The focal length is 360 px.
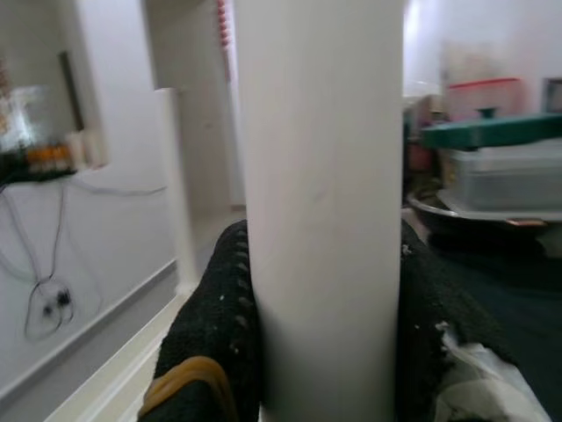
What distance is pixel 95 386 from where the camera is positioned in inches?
17.37

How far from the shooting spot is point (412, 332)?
2.43 inches

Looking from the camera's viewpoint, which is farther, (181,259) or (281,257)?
(181,259)

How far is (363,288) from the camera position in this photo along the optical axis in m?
0.062

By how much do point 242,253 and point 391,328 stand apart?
0.031 metres

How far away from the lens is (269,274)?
0.211 feet

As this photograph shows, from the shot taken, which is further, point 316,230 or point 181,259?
point 181,259

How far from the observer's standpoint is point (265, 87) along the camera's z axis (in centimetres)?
6.1

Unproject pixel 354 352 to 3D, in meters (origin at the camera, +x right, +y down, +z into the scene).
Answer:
(0.013, 0.026, 0.063)

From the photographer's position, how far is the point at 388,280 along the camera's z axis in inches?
2.50

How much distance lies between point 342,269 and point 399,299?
0.015 m

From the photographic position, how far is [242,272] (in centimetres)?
6.7

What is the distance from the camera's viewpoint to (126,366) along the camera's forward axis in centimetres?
47.8

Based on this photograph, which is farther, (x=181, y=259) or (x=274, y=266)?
(x=181, y=259)

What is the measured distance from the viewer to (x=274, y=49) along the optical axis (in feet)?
0.193

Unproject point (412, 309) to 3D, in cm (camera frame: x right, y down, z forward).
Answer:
(2.3, 1.8, 6.3)

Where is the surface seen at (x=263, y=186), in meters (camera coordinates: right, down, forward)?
(-0.003, -0.004, 0.063)

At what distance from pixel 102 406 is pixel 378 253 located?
47.4 centimetres
